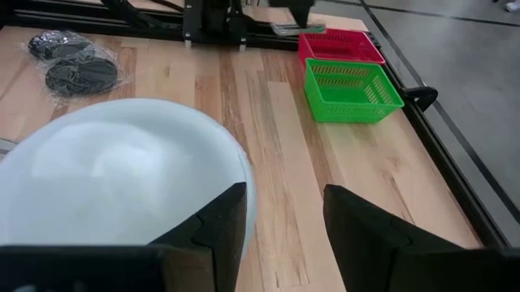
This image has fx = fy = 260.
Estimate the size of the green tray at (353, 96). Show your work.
Actual size ≈ 16.1 cm
Edge pixels: (305, 89), (398, 95)
Apparent size = sqrt((398 - 305)^2 + (95 - 89)^2) = 93 px
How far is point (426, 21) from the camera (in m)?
3.09
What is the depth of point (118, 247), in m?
0.04
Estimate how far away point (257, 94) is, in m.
0.47
